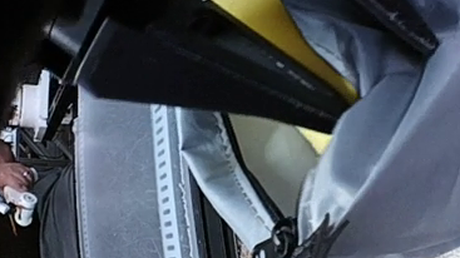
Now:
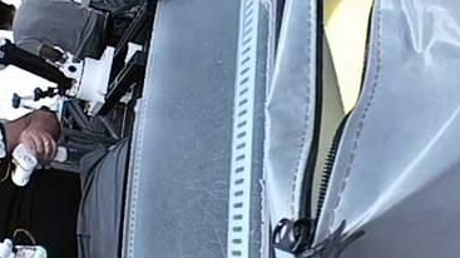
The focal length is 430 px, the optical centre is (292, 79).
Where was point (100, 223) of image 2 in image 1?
[62, 248]
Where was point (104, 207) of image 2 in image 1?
[63, 231]
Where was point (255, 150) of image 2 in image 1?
[173, 156]
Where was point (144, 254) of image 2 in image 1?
out of view
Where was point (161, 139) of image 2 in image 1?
[97, 156]
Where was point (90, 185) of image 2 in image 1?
[47, 212]
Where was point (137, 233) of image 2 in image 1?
[91, 253]
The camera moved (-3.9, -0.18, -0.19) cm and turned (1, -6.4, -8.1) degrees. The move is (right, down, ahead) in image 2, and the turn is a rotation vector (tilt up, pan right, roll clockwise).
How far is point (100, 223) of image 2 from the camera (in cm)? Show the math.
Same point in image 1: (62, 248)
Lens distortion: too large to triangulate
Estimated depth ~ 92.2 cm
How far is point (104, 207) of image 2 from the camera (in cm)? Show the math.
Same point in image 1: (63, 231)
Lens distortion: too large to triangulate
Estimated depth ~ 91.4 cm
